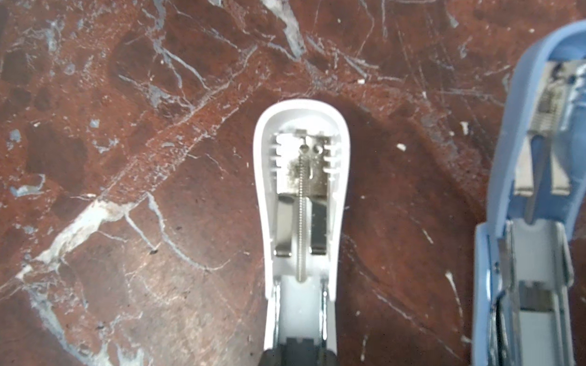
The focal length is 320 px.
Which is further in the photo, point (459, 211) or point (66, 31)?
point (66, 31)

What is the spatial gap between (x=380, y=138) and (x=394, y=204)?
0.025 metres

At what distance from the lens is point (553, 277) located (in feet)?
0.321

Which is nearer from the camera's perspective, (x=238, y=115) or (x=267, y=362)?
(x=267, y=362)

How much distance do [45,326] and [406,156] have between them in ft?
0.512

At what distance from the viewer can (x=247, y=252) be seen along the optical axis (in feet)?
0.407

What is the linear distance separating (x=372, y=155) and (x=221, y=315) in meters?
0.082

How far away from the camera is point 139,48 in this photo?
0.146 meters

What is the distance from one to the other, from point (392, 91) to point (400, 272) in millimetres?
68

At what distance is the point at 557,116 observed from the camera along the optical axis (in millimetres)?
94

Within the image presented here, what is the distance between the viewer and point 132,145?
5.40 inches

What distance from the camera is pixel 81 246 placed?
0.131 m

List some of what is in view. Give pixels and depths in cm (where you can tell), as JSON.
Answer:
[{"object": "blue stapler", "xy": [548, 241], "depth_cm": 10.0}, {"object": "small white stapler", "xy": [302, 172]}]

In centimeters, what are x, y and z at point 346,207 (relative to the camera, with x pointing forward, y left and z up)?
(12.3, -2.1, -0.9)

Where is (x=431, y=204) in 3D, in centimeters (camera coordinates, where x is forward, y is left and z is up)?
(12.1, -5.3, -0.8)

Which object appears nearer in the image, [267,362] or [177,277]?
[267,362]

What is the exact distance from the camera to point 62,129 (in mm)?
142

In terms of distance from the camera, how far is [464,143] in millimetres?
124
